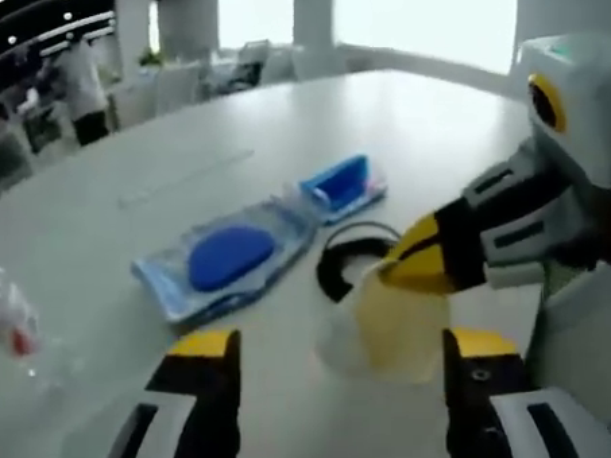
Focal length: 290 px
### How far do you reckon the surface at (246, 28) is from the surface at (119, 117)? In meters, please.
roughly 2.11 metres

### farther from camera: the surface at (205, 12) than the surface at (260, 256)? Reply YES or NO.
YES

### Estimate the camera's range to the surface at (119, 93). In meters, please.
roughly 2.21 metres

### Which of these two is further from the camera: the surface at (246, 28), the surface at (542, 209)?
the surface at (246, 28)

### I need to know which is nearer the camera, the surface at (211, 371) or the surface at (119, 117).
the surface at (211, 371)

